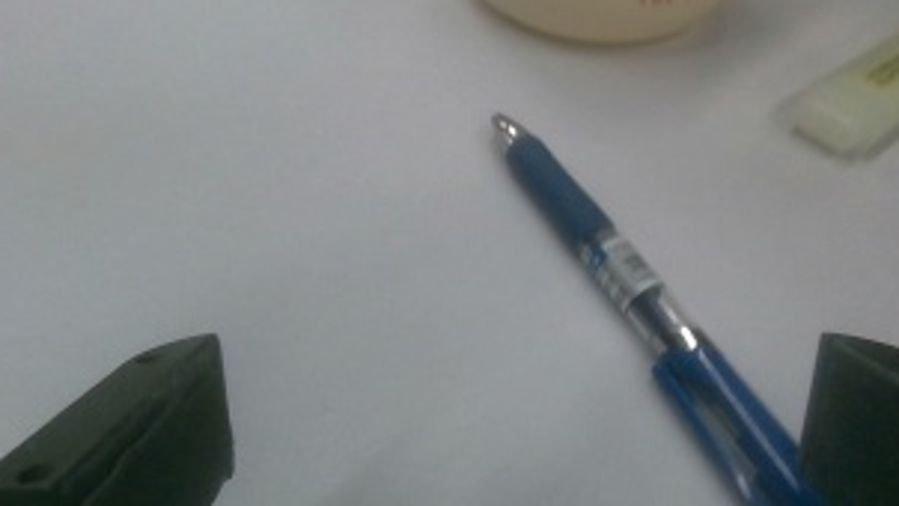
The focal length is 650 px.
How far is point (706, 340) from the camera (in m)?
0.143
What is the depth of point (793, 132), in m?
0.203
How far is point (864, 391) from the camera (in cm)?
8.1
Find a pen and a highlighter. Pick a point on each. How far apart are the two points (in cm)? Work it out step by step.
Pen: pixel (745, 439), depth ≈ 13.1 cm
Highlighter: pixel (876, 93), depth ≈ 19.2 cm
Difference in the image plane ≈ 11.4 cm
Depth difference = 19.2 − 13.1 = 6.1 cm
Distance = √(difference in the image plane² + depth difference²) = √(11.4² + 6.1²) = 12.9 cm
